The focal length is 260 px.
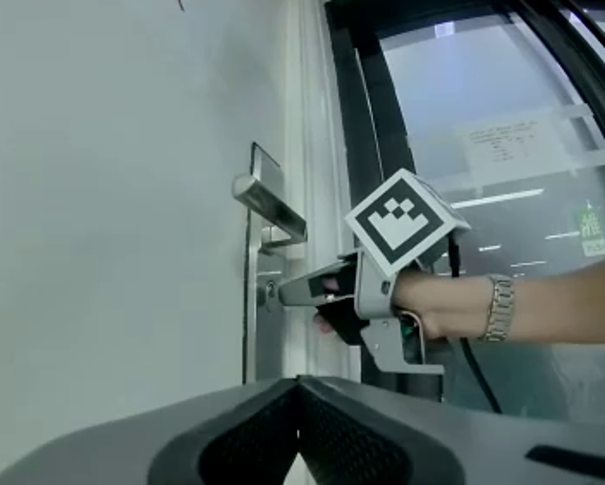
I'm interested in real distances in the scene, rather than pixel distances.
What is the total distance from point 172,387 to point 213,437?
5.99 inches

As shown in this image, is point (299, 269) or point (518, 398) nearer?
point (299, 269)

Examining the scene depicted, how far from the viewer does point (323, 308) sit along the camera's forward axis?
0.250 meters

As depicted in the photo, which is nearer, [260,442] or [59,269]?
[260,442]

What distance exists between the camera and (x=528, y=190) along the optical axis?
1.966 ft

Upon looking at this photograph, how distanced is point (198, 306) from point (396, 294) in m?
0.170

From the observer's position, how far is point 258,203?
217mm

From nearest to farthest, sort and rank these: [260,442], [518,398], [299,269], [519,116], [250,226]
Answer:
1. [260,442]
2. [250,226]
3. [299,269]
4. [518,398]
5. [519,116]

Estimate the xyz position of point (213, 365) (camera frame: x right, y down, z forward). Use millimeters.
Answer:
(-82, 114, 217)

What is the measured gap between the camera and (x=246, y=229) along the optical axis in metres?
0.300

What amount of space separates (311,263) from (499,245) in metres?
0.571

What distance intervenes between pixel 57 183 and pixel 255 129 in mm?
270

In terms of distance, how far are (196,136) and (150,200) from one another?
0.312 feet

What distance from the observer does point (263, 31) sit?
1.394 feet

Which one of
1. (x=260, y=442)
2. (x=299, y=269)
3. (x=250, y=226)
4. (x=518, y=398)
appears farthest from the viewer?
(x=518, y=398)

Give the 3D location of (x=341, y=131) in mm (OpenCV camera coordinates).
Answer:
(111, -316, 706)

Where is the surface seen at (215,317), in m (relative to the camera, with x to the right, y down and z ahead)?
(-0.082, 0.071, 0.233)

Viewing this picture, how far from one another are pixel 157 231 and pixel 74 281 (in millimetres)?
75

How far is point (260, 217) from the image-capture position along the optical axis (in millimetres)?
314

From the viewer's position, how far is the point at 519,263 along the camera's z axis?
574 mm

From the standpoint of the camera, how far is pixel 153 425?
6.0cm

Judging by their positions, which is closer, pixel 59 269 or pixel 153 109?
pixel 59 269

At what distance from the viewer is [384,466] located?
57mm
